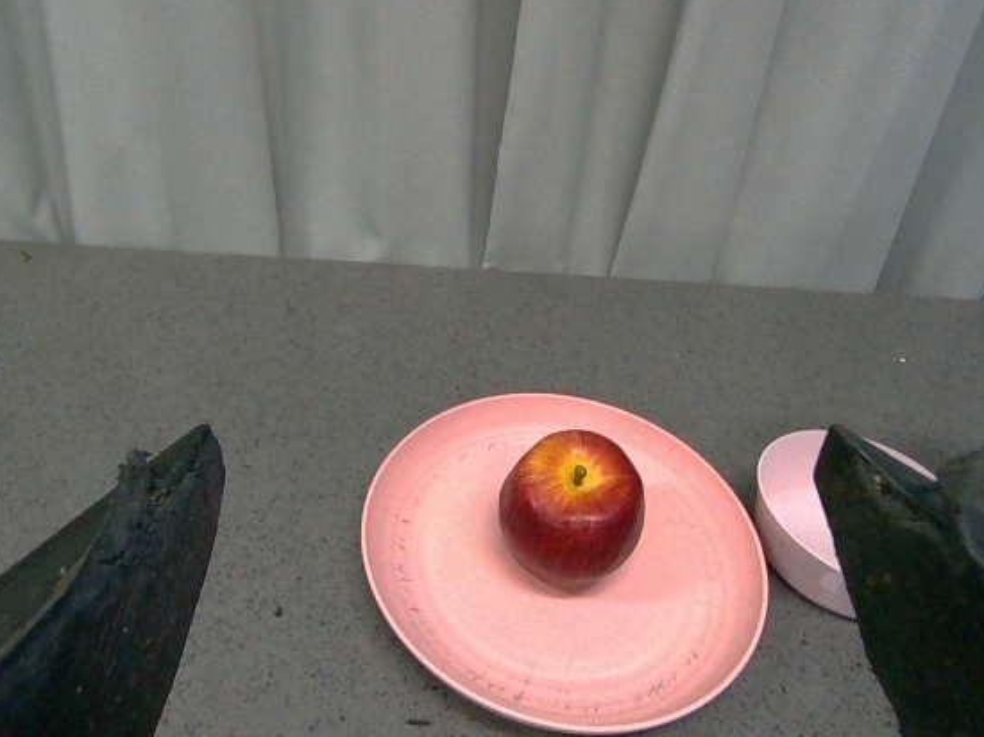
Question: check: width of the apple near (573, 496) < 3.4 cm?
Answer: nope

